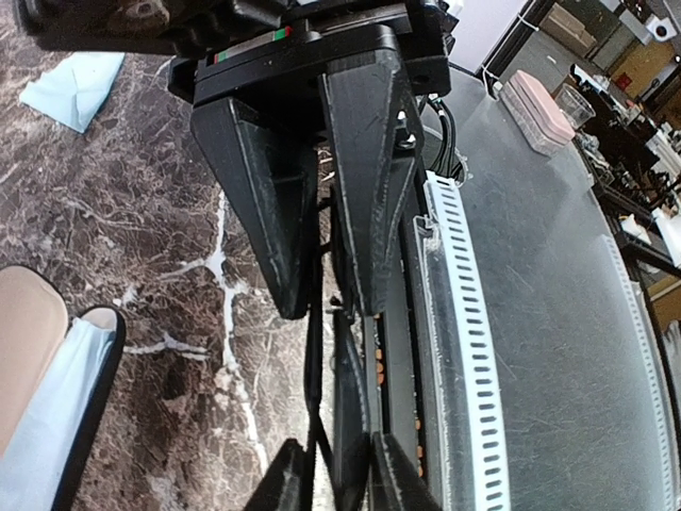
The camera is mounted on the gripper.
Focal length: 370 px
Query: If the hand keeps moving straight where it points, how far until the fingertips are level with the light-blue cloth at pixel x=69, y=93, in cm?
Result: Approximately 25.8 centimetres.
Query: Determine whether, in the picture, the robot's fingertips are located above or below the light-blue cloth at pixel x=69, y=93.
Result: Below.
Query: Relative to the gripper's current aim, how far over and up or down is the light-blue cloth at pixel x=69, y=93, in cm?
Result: 26.9 centimetres left, then 12.6 centimetres up.
